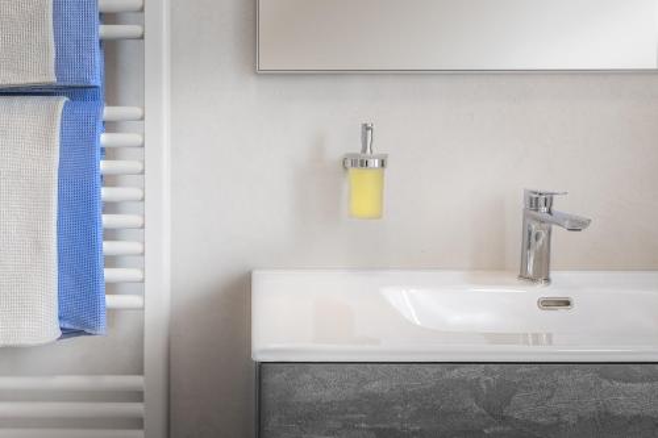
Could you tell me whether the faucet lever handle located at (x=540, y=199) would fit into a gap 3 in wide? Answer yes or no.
yes
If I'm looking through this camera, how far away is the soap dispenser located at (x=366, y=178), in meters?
1.843
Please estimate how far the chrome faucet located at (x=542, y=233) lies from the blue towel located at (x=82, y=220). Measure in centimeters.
83.0
